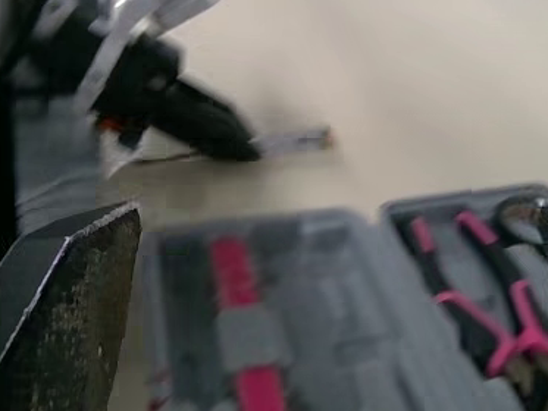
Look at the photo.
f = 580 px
Would you say pixel 456,288 lies more than 20 in from where the camera is? True or false?
=> false
I need to know which is nearer the camera, pixel 256,144 or pixel 46,350.
=> pixel 46,350
In this picture, how far from the camera is pixel 332,178?
=> 14.3 in
Could you estimate how far pixel 244,325 is from the camera?
=> 10.1 in
Need to know the nearer one: pixel 535,178 or pixel 93,325.
=> pixel 93,325
Determine the distance from pixel 244,325 to pixel 332,178.
=> 5.4 in
what is distance between pixel 256,144 and pixel 456,288
=> 6.3 in
